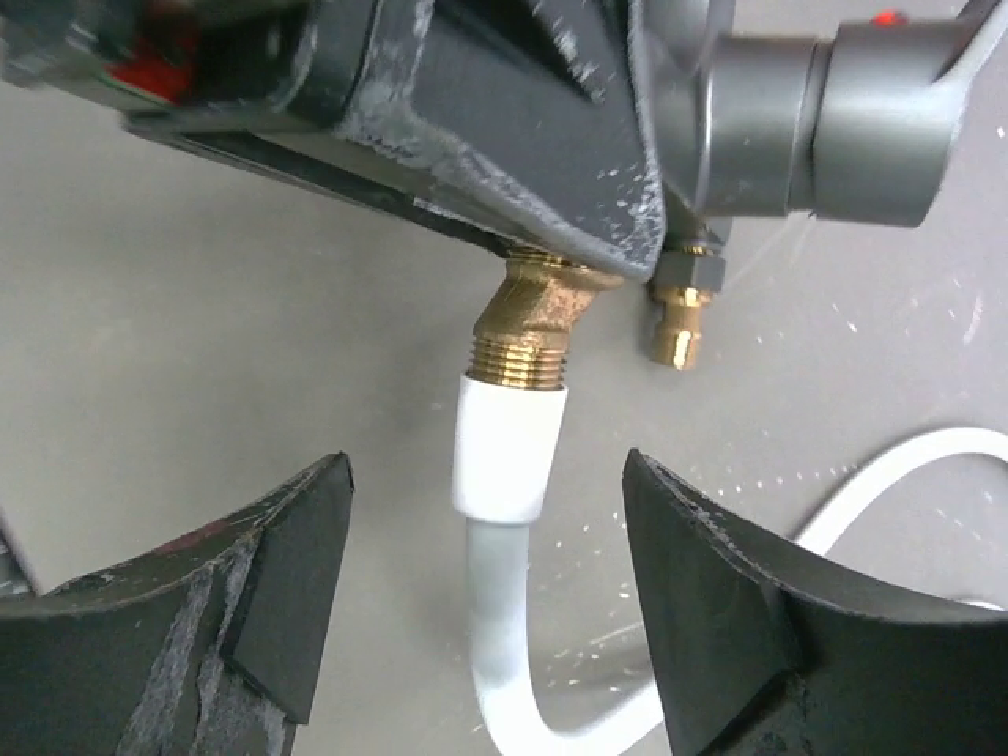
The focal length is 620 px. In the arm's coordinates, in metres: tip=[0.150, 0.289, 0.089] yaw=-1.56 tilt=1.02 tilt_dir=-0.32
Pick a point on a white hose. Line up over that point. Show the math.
White hose: pixel (500, 616)
Going straight down, the gripper lands at: (488, 466)
Offset right in the image ≈ -0.006 m
Offset up in the image ≈ -0.029 m
Image right, in the arm's axes = (cos(yaw), sin(yaw)) = (cos(-1.56), sin(-1.56)) = (0.011, -1.000)
Image up, in the arm's axes = (-sin(yaw), cos(yaw)) = (1.000, 0.011)
Move = offset right × image right + offset up × image up = -0.006 × (0.011, -1.000) + (-0.029) × (1.000, 0.011) = (-0.029, 0.006) m
Target = tip + move = (0.150, 0.289) + (-0.029, 0.006) = (0.121, 0.295) m
Distance to move = √((-0.029)² + 0.006²) = 0.030 m
Lined up to begin with (within 0.02 m)? 0.030 ≥ 0.02, so no
